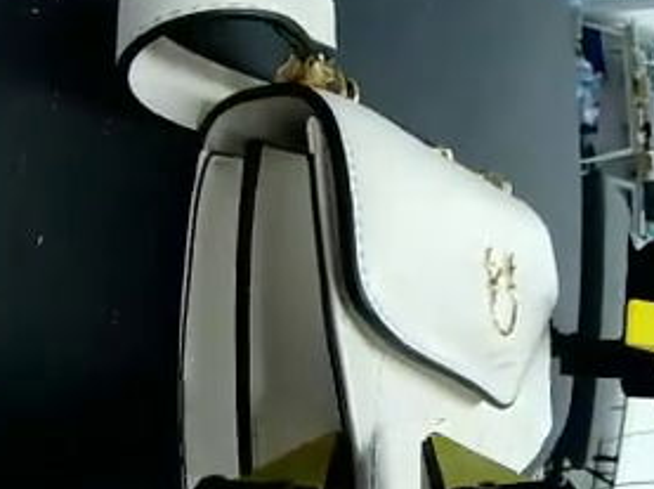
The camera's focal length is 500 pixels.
**Question:** how much deeper in the frame is pixel (407, 15) than pixel (201, 331)
**Answer:** Around 4.1 inches deeper.

**Question:** Tell me how far into the scene pixel (440, 126) sits, measured from the camera.
**Answer:** Its depth is about 10.2 inches.

**Question:** please estimate depth for pixel (74, 261)
**Answer:** Approximately 4.1 inches.

